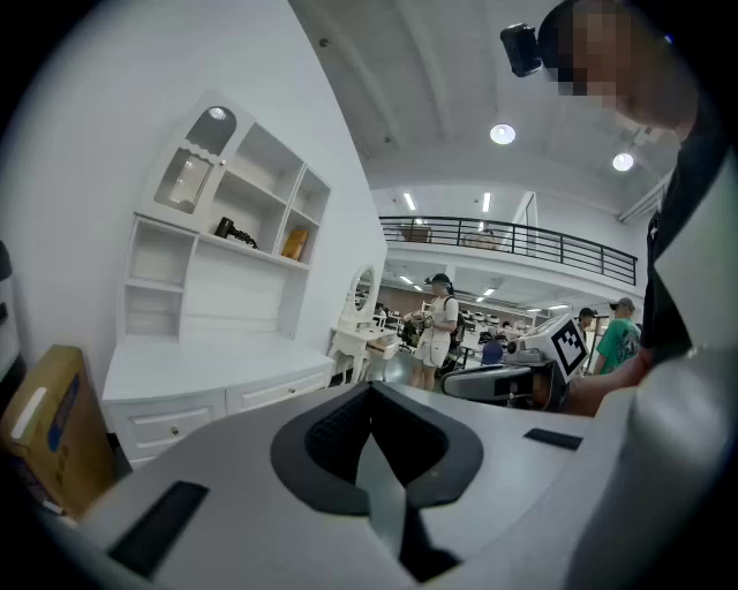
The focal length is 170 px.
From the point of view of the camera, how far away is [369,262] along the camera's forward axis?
2415 mm

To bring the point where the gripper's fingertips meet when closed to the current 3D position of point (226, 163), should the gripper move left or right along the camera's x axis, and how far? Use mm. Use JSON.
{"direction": "left", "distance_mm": 652}

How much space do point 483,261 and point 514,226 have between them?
52.85 inches

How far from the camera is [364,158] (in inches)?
187.54

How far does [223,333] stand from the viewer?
0.85 m

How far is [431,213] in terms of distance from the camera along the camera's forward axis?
5.13 metres

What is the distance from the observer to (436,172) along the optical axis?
166.89 inches

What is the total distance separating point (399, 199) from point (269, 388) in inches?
243.67

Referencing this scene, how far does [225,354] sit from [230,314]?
397mm

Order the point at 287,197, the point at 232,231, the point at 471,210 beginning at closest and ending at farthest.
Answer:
the point at 232,231 → the point at 287,197 → the point at 471,210

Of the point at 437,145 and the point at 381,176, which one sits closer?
the point at 437,145

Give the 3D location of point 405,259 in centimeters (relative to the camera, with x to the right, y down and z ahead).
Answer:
(101.5, -100.3, 465.7)

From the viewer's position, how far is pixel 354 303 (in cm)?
214.3

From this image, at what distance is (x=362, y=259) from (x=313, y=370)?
1.66 metres

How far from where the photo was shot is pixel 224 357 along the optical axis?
61.8 cm

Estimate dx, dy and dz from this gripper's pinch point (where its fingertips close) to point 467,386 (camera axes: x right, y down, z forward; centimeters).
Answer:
(10.0, 4.5, 5.2)

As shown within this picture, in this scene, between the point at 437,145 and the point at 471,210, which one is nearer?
the point at 437,145

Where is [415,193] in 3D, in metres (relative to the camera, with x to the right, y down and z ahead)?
(1.534, -3.353, 5.054)

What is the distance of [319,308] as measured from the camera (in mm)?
1687

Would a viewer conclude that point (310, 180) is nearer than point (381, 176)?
Yes

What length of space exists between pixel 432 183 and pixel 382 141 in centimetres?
199.5

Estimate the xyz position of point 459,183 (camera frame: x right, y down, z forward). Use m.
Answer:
(2.621, -3.245, 4.163)

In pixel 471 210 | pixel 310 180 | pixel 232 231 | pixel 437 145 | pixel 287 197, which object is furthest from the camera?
pixel 471 210

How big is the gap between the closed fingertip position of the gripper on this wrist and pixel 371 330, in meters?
2.15

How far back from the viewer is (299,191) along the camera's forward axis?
119.3cm

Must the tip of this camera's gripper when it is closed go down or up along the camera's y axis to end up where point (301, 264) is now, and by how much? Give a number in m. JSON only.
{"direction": "up", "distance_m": 0.264}

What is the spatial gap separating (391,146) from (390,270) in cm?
387.5
